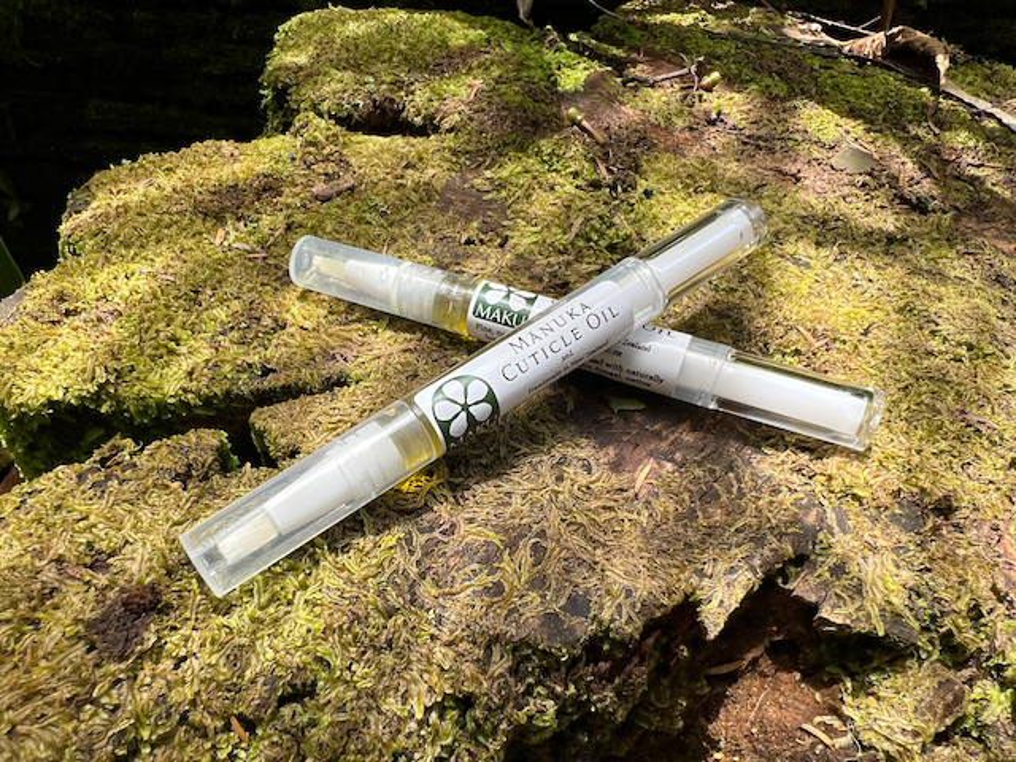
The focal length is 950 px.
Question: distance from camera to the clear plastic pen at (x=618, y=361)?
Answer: The depth is 203mm.

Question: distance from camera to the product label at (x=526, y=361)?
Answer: The depth is 192mm.

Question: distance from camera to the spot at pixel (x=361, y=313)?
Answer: The depth is 218mm.

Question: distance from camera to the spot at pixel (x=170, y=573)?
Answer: The depth is 169mm.

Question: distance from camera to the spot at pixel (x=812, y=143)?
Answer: The depth is 273mm.

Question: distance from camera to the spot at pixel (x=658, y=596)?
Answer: The depth is 173mm.

